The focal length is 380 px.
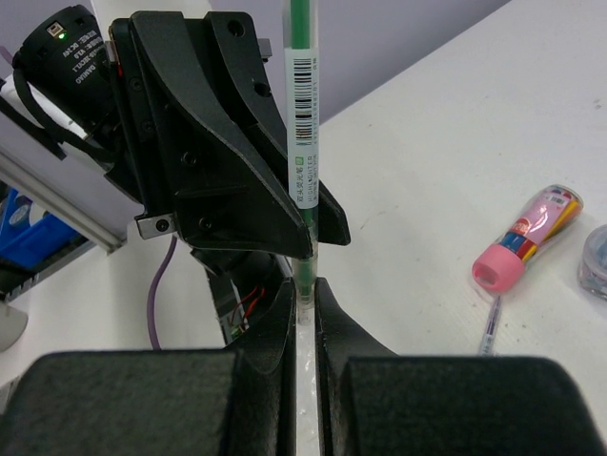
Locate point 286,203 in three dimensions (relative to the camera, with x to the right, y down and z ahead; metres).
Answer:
(-0.006, -0.008, 0.126)

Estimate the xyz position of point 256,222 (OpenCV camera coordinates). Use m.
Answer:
(-0.018, -0.002, 0.143)

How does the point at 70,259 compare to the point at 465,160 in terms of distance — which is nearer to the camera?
the point at 465,160

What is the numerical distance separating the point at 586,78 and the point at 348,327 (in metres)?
0.608

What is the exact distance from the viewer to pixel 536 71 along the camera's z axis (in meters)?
0.558

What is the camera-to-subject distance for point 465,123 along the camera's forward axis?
55.7cm

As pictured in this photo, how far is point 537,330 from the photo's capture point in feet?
1.177

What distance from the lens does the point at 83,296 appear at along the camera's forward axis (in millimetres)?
697

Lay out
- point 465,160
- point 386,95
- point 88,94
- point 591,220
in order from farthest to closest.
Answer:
1. point 386,95
2. point 465,160
3. point 591,220
4. point 88,94

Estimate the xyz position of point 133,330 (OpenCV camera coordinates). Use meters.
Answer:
(-0.267, 0.161, 0.588)

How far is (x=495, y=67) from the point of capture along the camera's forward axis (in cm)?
59.8

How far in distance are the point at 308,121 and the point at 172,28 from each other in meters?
0.090

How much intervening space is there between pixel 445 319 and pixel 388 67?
53.1 cm

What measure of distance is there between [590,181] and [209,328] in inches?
20.29

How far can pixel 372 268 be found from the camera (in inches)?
18.86

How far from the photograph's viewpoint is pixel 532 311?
1.216ft

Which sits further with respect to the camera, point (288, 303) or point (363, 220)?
point (363, 220)

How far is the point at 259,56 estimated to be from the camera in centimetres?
17.3

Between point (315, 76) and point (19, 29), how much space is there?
593 mm

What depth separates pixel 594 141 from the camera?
45.0cm

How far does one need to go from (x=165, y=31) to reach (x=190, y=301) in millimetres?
475

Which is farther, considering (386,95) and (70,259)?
(70,259)

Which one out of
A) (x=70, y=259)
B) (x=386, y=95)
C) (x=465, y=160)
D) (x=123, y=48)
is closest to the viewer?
(x=123, y=48)
